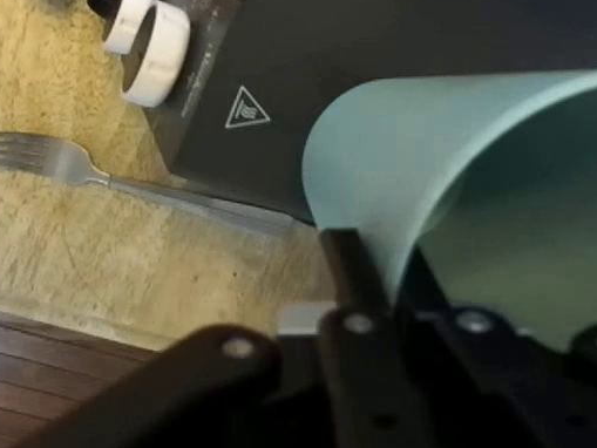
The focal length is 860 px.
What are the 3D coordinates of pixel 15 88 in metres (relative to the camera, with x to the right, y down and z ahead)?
(-0.167, -0.080, 0.492)

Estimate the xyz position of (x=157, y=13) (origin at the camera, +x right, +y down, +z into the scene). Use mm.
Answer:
(-55, -82, 326)

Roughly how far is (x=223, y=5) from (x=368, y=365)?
0.218 metres

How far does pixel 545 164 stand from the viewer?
0.219 metres

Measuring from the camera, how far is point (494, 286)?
23.0 cm

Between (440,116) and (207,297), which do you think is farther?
(207,297)

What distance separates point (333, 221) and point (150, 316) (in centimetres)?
38.4

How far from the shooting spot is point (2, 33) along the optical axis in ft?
1.569

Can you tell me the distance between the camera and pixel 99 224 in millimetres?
534

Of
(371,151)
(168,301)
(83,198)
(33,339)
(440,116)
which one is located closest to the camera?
(440,116)

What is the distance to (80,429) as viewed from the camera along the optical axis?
101 millimetres

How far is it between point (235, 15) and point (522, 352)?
7.83 inches

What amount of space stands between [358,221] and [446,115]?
0.027 metres

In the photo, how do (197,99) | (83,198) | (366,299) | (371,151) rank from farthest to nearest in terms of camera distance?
(83,198), (197,99), (371,151), (366,299)

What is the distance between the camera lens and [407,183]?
0.156m

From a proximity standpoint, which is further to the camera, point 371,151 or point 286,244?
point 286,244

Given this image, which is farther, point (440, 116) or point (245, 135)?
point (245, 135)

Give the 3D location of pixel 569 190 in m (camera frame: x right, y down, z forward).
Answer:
(0.064, -0.008, 0.212)

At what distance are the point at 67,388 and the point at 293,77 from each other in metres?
1.461

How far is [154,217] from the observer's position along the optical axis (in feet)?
1.768

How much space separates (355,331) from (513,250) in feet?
0.369

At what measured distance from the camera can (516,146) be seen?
22.7 cm

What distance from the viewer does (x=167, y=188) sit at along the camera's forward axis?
528 mm
